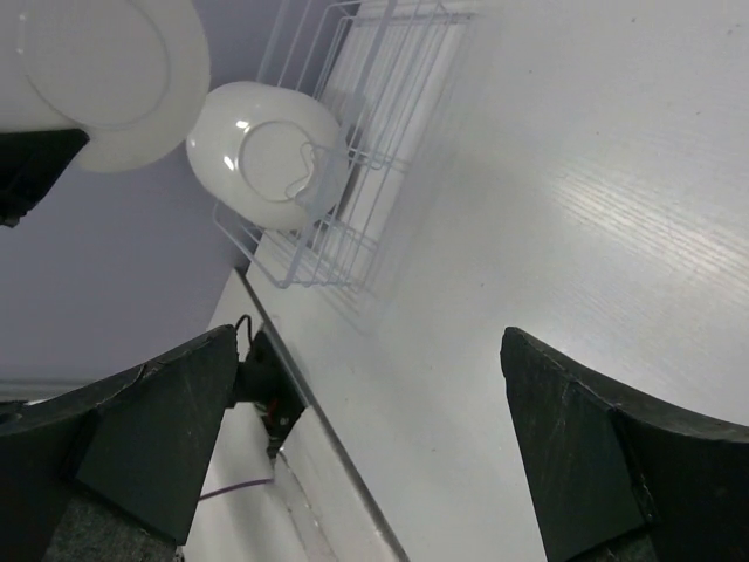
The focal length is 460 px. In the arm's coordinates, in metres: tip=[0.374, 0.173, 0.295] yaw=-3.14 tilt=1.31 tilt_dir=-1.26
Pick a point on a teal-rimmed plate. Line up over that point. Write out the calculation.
Teal-rimmed plate: at (105, 70)
Spot straight below the gripper: (670, 380)
Error right in the picture ≈ -0.272 m
Error up in the picture ≈ 0.248 m
Picture right, in the arm's axes = (cos(yaw), sin(yaw)) = (cos(-3.14), sin(-3.14)) = (-1.000, -0.002)
Picture up, in the arm's axes = (-sin(yaw), cos(yaw)) = (0.002, -1.000)
Move = error right × picture right + error up × picture up = -0.272 × (-1.000, -0.002) + 0.248 × (0.002, -1.000) = (0.272, -0.247) m
Target = tip + move = (0.374, 0.173) + (0.272, -0.247) = (0.646, -0.074) m
Length of the move = √(0.272² + (-0.247)²) = 0.367 m
Lined up already (within 0.02 m)? 0.367 ≥ 0.02, so no
